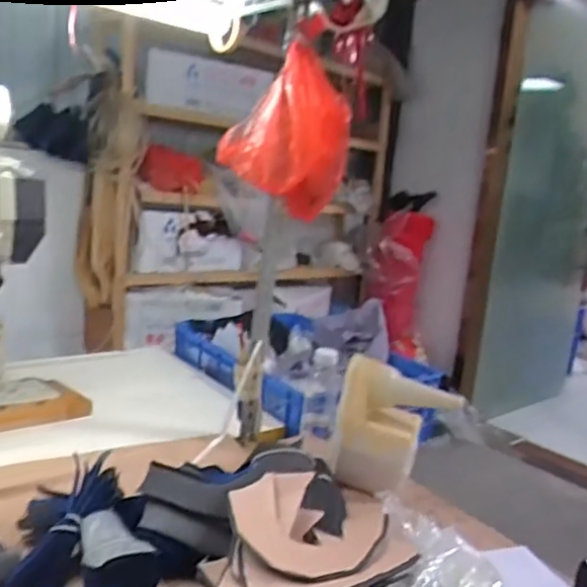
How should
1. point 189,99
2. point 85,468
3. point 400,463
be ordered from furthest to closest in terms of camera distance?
point 189,99
point 400,463
point 85,468

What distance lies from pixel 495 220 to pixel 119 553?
8.191ft

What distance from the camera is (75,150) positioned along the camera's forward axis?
2.230 metres

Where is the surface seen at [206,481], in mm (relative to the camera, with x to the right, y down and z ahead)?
(-117, 253, 823)

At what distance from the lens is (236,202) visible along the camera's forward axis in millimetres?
2528

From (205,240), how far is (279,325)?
3.005ft

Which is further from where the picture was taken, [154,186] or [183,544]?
[154,186]

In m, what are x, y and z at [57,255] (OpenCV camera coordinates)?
(-0.911, -0.146, 2.354)

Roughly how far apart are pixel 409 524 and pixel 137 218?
5.657ft

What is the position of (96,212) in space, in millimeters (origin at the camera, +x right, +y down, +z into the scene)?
(-719, -298, 2231)

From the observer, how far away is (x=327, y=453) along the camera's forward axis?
1.002 meters

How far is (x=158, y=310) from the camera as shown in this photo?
2333 mm

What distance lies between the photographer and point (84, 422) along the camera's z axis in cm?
109.5

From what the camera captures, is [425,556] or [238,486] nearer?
[425,556]

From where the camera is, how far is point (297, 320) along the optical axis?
1702mm

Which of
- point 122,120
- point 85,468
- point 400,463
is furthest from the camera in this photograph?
point 122,120

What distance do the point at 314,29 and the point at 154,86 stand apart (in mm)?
1536

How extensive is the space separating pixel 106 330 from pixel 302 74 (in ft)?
5.305

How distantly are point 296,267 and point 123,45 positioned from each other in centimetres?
121.8

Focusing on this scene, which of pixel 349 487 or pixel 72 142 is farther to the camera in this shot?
pixel 72 142

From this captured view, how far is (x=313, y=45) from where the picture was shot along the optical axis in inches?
38.23

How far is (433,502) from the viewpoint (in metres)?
0.986

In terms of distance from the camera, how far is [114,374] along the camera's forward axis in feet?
4.425
